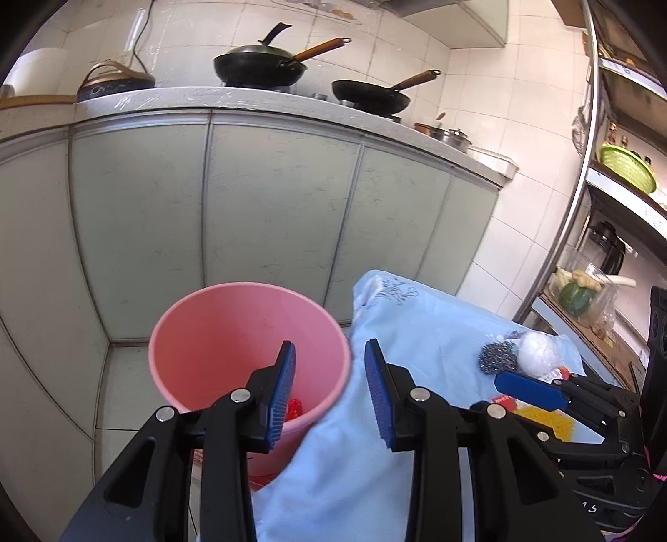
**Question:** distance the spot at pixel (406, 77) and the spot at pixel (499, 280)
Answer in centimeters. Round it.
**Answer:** 116

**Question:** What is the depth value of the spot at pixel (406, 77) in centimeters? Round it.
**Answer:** 101

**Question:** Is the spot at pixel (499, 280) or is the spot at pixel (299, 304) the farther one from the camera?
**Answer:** spot at pixel (499, 280)

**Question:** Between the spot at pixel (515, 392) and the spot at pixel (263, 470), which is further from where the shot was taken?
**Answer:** spot at pixel (263, 470)

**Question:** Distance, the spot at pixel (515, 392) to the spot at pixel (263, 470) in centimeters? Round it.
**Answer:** 33

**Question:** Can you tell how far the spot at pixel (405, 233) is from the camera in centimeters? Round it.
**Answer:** 86

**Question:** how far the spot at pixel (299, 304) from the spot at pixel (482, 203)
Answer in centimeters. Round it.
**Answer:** 100

